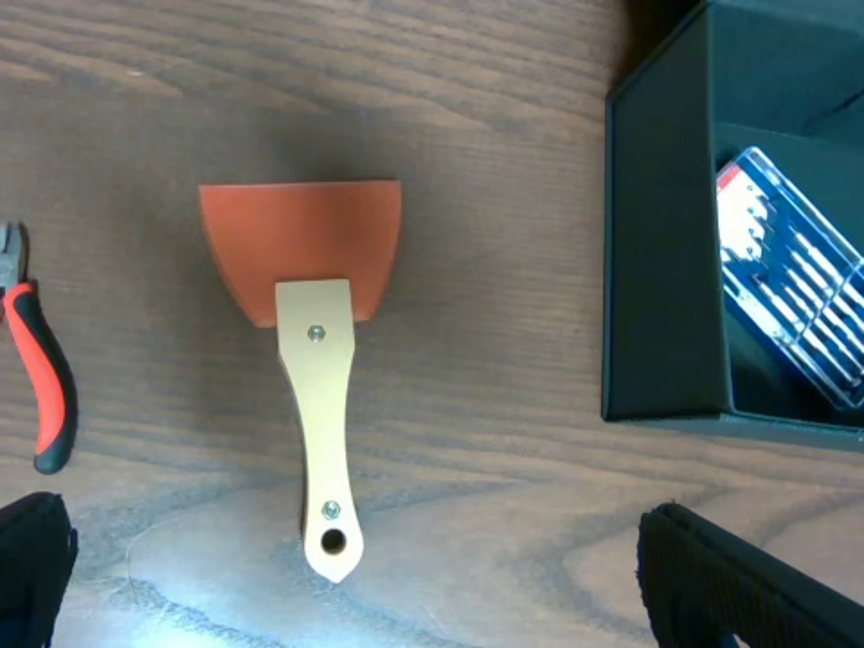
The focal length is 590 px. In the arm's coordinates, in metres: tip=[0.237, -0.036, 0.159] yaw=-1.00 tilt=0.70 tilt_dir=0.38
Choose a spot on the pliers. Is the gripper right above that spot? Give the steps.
Pliers: at (4, 287)
Going straight down, the gripper lands at: (296, 488)
Error right in the picture ≈ -0.128 m
Error up in the picture ≈ 0.084 m
Picture right, in the arm's axes = (cos(yaw), sin(yaw)) = (cos(-1.00), sin(-1.00)) = (0.540, -0.841)
Picture up, in the arm's axes = (-sin(yaw), cos(yaw)) = (0.841, 0.540)
Move = error right × picture right + error up × picture up = -0.128 × (0.540, -0.841) + 0.084 × (0.841, 0.540) = (0.002, 0.153) m
New position = tip + move = (0.237, -0.036) + (0.002, 0.153) = (0.239, 0.117) m
Length of the move = √(0.002² + 0.153²) = 0.153 m
Lined up (within 0.02 m)? 0.153 ≥ 0.02, so no
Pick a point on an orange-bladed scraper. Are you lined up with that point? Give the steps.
Orange-bladed scraper: at (305, 236)
Going straight down, the gripper lands at: (296, 488)
Error right in the picture ≈ 0.000 m
Error up in the picture ≈ 0.114 m
Picture right, in the arm's axes = (cos(yaw), sin(yaw)) = (cos(-1.00), sin(-1.00)) = (0.540, -0.841)
Picture up, in the arm's axes = (-sin(yaw), cos(yaw)) = (0.841, 0.540)
Move = error right × picture right + error up × picture up = 0.000 × (0.540, -0.841) + 0.114 × (0.841, 0.540) = (0.096, 0.062) m
New position = tip + move = (0.237, -0.036) + (0.096, 0.062) = (0.333, 0.026) m
Length of the move = √(0.096² + 0.062²) = 0.114 m
Lined up (within 0.02 m)? 0.114 ≥ 0.02, so no
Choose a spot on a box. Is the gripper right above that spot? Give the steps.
Box: at (792, 78)
Going straight down, the gripper lands at: (296, 488)
Error right in the picture ≈ 0.237 m
Error up in the picture ≈ 0.199 m
Picture right, in the arm's axes = (cos(yaw), sin(yaw)) = (cos(-1.00), sin(-1.00)) = (0.540, -0.841)
Picture up, in the arm's axes = (-sin(yaw), cos(yaw)) = (0.841, 0.540)
Move = error right × picture right + error up × picture up = 0.237 × (0.540, -0.841) + 0.199 × (0.841, 0.540) = (0.295, -0.092) m
New position = tip + move = (0.237, -0.036) + (0.295, -0.092) = (0.532, -0.128) m
Length of the move = √(0.295² + (-0.092)²) = 0.309 m
Lined up (within 0.02 m)? 0.309 ≥ 0.02, so no
